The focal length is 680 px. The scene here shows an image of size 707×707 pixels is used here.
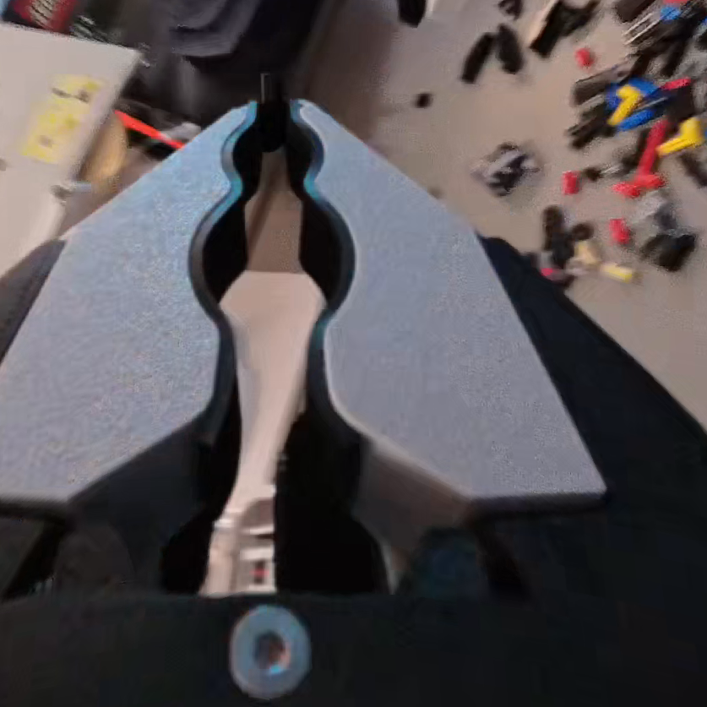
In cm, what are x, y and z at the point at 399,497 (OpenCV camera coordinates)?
(0.4, 1.3, 7.3)

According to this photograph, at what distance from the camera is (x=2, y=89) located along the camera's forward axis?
41.3 centimetres

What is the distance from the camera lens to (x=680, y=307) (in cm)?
26.2

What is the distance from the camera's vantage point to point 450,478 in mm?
71

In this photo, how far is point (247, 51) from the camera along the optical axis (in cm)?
58.4

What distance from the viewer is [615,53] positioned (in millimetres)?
313

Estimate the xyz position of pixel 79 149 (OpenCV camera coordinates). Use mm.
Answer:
(-172, -126, 394)

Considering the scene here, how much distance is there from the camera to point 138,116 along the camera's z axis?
594 mm

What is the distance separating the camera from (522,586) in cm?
6.6

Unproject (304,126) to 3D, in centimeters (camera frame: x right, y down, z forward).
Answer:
(-0.9, -4.0, 11.5)

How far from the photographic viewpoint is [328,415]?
75 mm

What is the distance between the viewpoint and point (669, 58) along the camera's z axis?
0.284 metres
